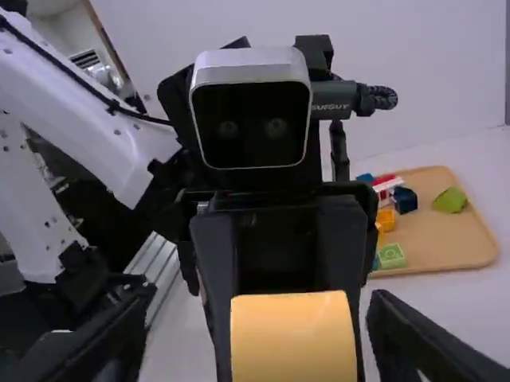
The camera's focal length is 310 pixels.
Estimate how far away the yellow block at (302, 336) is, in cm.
8.1
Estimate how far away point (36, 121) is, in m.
0.24
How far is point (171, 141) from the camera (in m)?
0.27
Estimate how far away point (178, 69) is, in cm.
72.3
